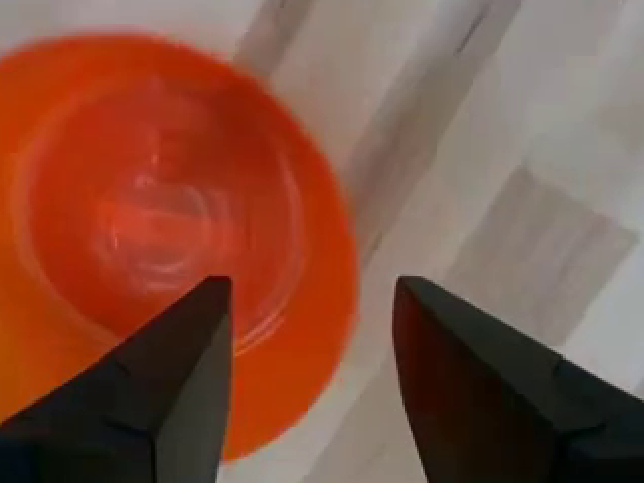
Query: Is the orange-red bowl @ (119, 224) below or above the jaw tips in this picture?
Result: Above
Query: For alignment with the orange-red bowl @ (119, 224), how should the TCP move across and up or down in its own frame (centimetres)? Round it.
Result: Left by 5 cm, down by 2 cm
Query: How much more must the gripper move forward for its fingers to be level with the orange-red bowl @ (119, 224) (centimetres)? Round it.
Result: Roughly 9 cm
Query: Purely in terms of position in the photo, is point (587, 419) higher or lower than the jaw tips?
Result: Lower
